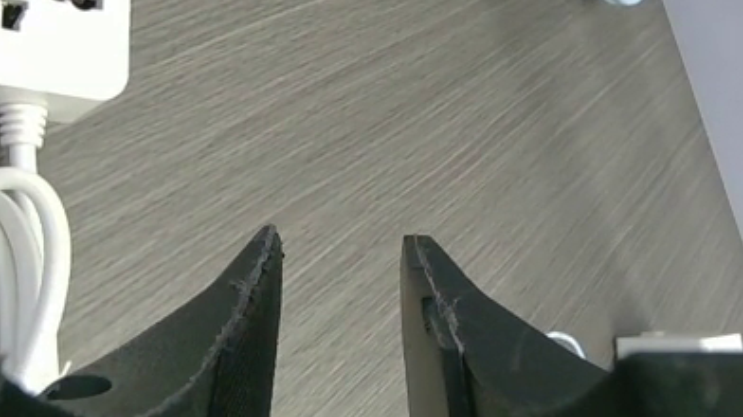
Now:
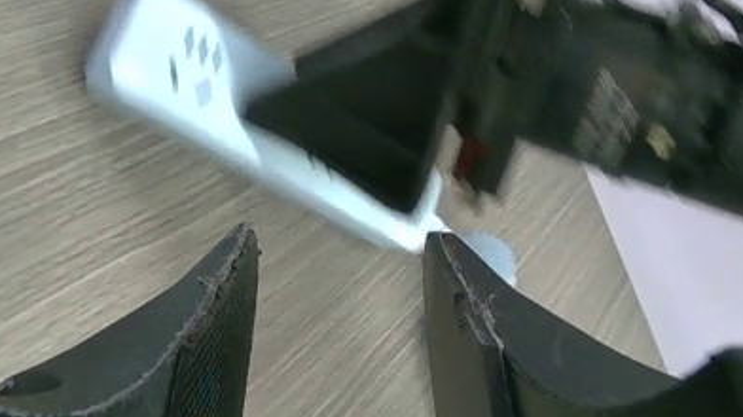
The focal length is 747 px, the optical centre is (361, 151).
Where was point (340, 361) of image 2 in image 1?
[471, 120]
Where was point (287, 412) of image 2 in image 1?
[433, 147]
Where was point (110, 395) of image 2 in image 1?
on the gripper
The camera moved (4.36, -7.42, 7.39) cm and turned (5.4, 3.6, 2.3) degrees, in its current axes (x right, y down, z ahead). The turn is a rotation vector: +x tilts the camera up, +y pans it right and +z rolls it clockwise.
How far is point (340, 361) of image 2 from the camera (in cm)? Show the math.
In image 1: (471, 120)
Lens distortion: small
With the camera's turn undone = (471, 120) rotated by (-5.4, -3.6, -2.3) degrees = (424, 187)
Shift in y = 187 − 361 = -174 px
Pixels from centre = 187 − 151 = 36 px
Depth = (focal length × move down − pixels from centre × move ahead) ÷ shift = (747 × (-7.42) − 36 × 7.39) ÷ (-174) = (-5542.74 − 266.04) ÷ (-174) = -5808.78 ÷ (-174) = 33.4 cm
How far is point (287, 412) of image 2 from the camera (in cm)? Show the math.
In image 1: (433, 147)
Lens distortion: small
With the camera's turn undone = (433, 147) rotated by (-5.4, -3.6, -2.3) degrees = (387, 216)
Shift in y = 216 − 412 = -196 px
Pixels from centre = 216 − 151 = 65 px
Depth = (focal length × move down − pixels from centre × move ahead) ÷ shift = (747 × (-7.42) − 65 × 7.39) ÷ (-196) = (-5542.74 − 480.35) ÷ (-196) = -6023.09 ÷ (-196) = 30.7 cm
